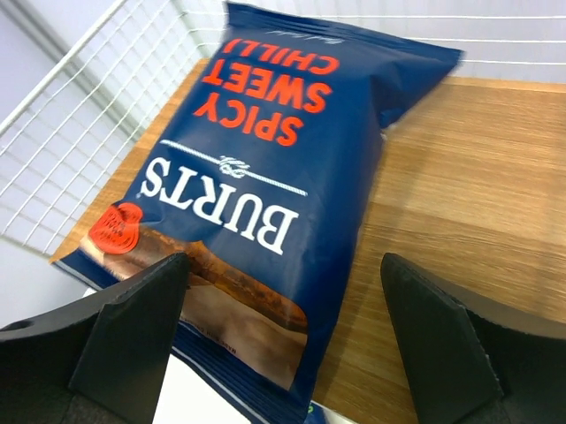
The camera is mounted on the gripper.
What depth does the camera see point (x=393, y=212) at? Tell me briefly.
Maybe 17.2 cm.
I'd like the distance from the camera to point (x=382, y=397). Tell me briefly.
Close to 13.4 cm.
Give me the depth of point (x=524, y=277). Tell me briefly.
I'd estimate 14.0 cm.
